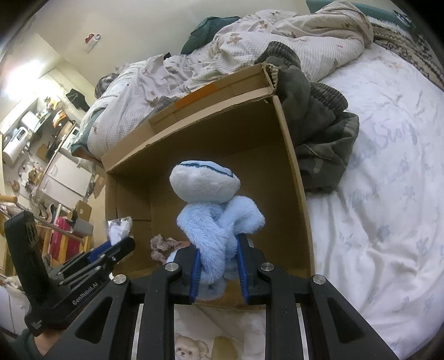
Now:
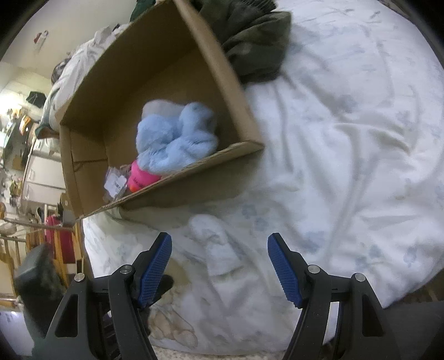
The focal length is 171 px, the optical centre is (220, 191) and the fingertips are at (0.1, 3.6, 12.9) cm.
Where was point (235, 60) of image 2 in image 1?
[304, 175]
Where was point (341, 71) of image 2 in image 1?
[387, 198]
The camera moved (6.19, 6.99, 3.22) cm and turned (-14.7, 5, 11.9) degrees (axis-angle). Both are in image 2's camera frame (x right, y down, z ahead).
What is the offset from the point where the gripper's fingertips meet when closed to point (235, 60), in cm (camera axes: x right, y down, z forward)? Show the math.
In image 1: (304, 175)
Lens distortion: too large to triangulate
Depth: about 16.5 cm
Right of the camera: about 1.9 cm
Down from the camera: about -16.3 cm
From the fingertips = (right, down, depth) - fingertips = (1.9, -16.3, 16.5) - (0.1, 3.6, 12.9) = (1.8, -19.9, 3.6) cm
Would closing now pinch that exact spot? no
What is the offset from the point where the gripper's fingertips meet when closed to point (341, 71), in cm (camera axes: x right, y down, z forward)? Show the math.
In image 1: (387, 198)
Lens distortion: too large to triangulate
Depth: about 13.0 cm
Right of the camera: about 15.0 cm
Down from the camera: about -14.9 cm
From the fingertips = (right, down, depth) - fingertips = (15.0, -14.9, 13.0) - (0.1, 3.6, 12.9) = (14.9, -18.5, 0.1) cm
Would closing now pinch that exact spot? no
